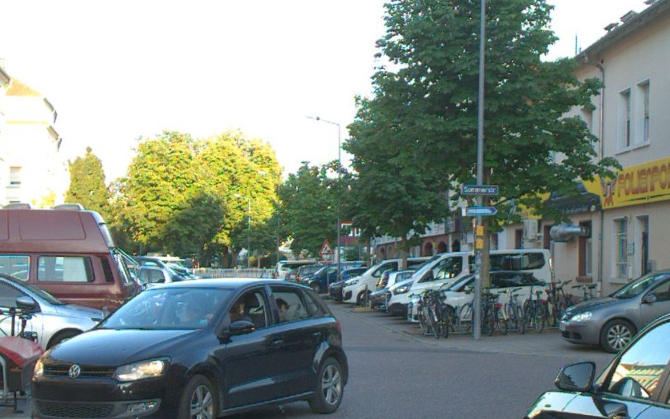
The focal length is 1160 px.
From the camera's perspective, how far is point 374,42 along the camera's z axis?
95.8 ft

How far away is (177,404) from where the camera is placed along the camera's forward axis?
32.9ft

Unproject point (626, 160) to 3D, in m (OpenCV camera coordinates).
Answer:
(8.32, -1.32, 33.53)

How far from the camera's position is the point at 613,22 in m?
33.6

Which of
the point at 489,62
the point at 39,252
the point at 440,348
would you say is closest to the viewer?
the point at 39,252

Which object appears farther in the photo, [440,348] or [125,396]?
[440,348]

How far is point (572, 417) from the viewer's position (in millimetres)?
6009

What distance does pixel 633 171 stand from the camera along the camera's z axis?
32.4 meters

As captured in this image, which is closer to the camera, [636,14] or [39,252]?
[39,252]

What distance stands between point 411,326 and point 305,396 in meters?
19.0

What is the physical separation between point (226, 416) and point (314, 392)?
1.55 meters

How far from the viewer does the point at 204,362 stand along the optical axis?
10270mm

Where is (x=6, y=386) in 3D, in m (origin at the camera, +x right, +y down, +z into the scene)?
(-3.40, 1.74, 11.80)

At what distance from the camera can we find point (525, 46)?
28.3m

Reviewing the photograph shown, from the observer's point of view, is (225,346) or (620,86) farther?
(620,86)

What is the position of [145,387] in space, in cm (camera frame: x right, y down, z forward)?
(-165, 147, 994)

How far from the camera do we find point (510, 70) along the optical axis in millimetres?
29056

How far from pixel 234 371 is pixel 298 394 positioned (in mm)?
1324

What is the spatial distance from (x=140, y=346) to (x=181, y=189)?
65.7 m

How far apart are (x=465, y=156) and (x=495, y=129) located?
3.73ft

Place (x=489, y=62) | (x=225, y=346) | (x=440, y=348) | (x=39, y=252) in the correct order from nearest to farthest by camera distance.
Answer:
1. (x=225, y=346)
2. (x=39, y=252)
3. (x=440, y=348)
4. (x=489, y=62)

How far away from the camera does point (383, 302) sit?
3898 centimetres

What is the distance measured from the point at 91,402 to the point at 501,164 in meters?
20.0
